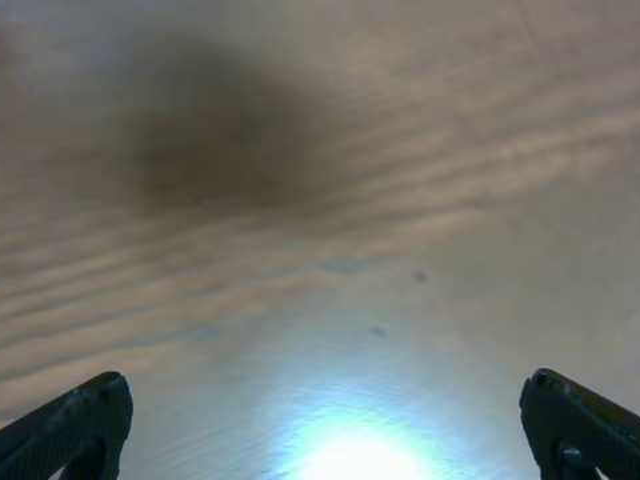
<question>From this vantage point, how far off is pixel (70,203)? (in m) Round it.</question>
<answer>I'd say 0.23 m.</answer>
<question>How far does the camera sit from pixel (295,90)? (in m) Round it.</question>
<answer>It's 0.25 m away.</answer>
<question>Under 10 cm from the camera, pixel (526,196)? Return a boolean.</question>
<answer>false</answer>
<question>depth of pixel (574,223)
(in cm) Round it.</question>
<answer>Approximately 25 cm.</answer>
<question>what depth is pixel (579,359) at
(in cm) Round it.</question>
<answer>24 cm or so.</answer>
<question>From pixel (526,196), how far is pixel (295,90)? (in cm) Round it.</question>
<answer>Approximately 15 cm.</answer>
